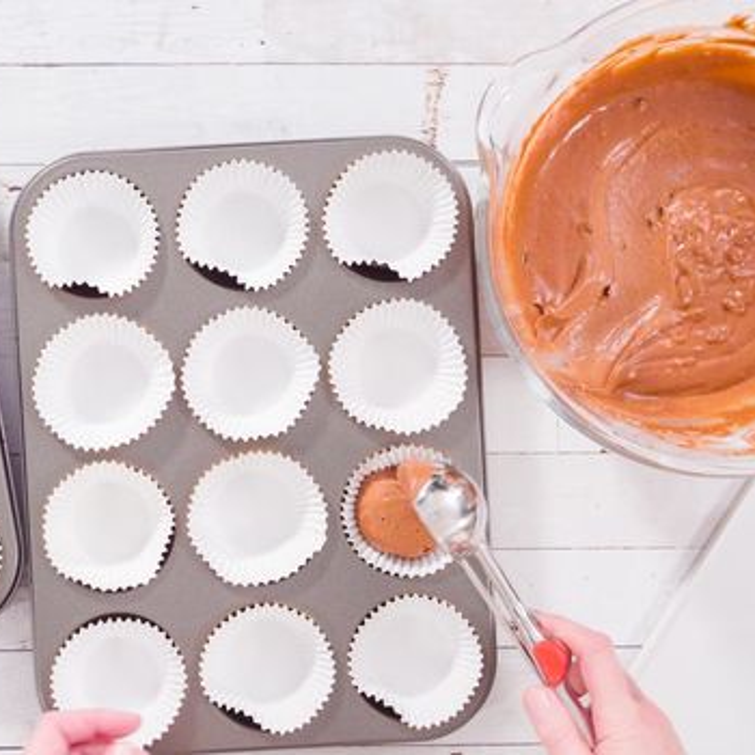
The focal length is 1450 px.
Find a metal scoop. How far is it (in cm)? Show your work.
Pixel: (490, 581)
Edge pixels: (432, 467), (592, 743)
Apparent size = √((592 − 432)² + (743 − 467)²) = 319 px
Real size ≈ 16.6 cm
Distance from the camera = focal length × real size / apparent size = 1450 × 16.6 / 319 = 75.5 cm
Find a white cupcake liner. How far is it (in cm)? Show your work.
Pixel: (400, 367)
Edge pixels: (333, 348), (467, 387)
Apparent size = √((467 − 333)² + (387 − 348)²) = 140 px
Real size ≈ 7.8 cm
Distance from the camera = focal length × real size / apparent size = 1450 × 7.8 / 140 = 80.8 cm
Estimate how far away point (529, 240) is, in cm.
76.6
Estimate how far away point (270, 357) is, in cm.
82.1
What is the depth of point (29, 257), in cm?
79.7
